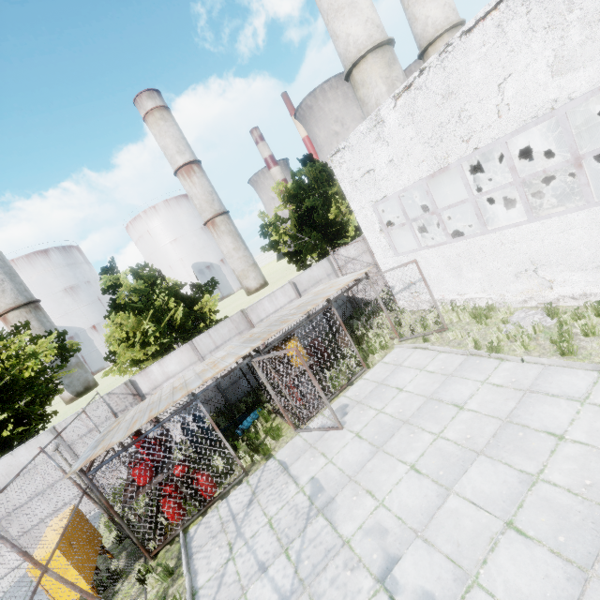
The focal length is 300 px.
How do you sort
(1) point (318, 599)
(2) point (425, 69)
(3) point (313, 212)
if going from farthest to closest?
1. (3) point (313, 212)
2. (2) point (425, 69)
3. (1) point (318, 599)

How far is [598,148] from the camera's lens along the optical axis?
21.9 feet

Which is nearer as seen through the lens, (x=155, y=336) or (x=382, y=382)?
(x=382, y=382)

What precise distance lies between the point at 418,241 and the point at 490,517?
924 cm

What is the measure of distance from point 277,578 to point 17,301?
59541 millimetres

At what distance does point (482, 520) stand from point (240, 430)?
27.9 feet

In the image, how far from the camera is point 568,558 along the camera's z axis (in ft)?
13.3

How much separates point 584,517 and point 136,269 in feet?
57.9

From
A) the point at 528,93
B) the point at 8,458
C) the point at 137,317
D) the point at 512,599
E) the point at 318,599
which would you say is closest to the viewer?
the point at 512,599

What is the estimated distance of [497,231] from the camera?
9297mm

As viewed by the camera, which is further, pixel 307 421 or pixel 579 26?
pixel 307 421

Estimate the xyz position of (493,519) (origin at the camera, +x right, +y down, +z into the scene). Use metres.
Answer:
(3.12, 3.54, 4.83)

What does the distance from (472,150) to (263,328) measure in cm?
890

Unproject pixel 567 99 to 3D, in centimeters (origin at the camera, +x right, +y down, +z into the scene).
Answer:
(592, -443, 664)

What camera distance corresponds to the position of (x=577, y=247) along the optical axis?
25.8 feet

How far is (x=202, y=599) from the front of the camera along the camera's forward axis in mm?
6176

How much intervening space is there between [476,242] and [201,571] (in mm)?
11872

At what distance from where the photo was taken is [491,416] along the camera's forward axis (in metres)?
6.66

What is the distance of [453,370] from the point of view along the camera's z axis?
872 cm

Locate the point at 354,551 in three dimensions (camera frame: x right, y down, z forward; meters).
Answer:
(1.01, 4.63, 5.52)

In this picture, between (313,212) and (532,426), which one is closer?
(532,426)

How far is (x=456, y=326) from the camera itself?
35.6 feet

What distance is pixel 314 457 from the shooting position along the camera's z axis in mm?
8320
